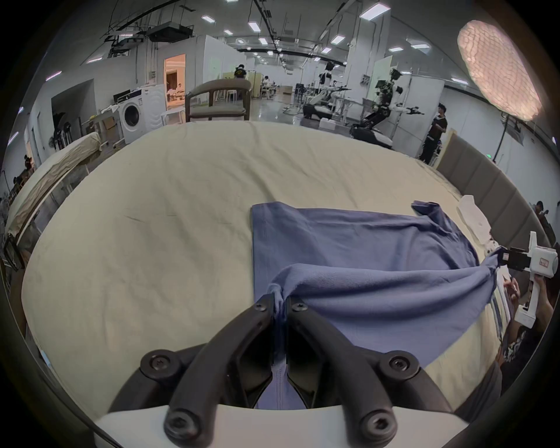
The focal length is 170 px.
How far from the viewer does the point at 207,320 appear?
0.506 feet

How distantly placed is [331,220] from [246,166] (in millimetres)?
244

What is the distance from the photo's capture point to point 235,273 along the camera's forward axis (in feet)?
0.659

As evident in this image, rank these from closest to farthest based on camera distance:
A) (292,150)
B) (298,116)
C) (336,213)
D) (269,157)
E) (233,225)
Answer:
(233,225), (336,213), (269,157), (292,150), (298,116)

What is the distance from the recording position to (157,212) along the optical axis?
9.96 inches

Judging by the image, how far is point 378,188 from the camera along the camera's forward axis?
0.414 meters

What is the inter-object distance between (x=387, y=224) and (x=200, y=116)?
5.154ft

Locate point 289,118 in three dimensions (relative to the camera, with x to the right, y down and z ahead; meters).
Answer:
(0.208, -2.441, 3.311)

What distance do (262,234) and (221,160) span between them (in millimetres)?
275

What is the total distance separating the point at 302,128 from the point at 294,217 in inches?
27.74

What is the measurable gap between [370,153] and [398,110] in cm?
214.8

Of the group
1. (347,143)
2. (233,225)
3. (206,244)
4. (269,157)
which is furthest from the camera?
(347,143)

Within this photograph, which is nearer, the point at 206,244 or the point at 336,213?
the point at 206,244

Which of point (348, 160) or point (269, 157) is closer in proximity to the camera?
point (269, 157)

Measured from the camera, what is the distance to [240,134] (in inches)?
22.76

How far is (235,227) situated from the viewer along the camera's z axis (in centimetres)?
25.3

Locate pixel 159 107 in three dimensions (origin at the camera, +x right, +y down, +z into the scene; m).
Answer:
(-1.885, -1.824, 1.688)

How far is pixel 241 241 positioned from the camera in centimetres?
23.6

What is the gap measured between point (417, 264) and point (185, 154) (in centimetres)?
65.0

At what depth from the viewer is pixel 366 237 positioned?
270 mm

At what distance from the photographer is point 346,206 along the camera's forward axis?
0.328 meters

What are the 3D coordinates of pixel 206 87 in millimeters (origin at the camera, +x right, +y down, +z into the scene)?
(-747, -1393, 1191)

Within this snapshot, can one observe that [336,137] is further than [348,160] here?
Yes
